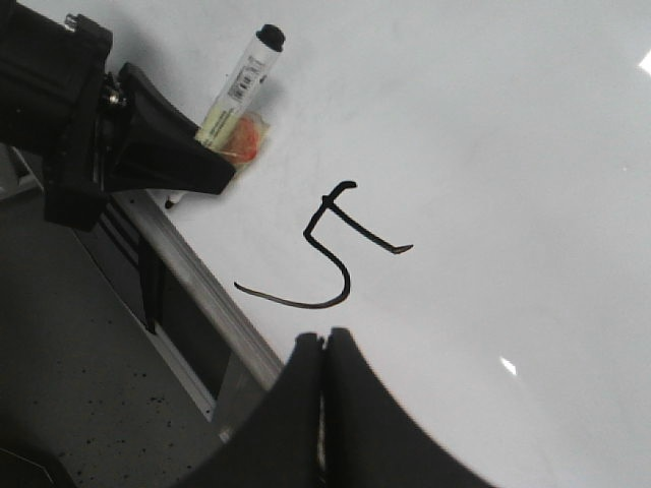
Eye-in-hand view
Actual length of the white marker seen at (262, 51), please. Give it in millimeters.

About 77 mm, I think.

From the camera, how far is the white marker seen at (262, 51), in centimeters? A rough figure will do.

Close to 26 cm.

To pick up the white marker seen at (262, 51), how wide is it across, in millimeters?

It measures about 16 mm.

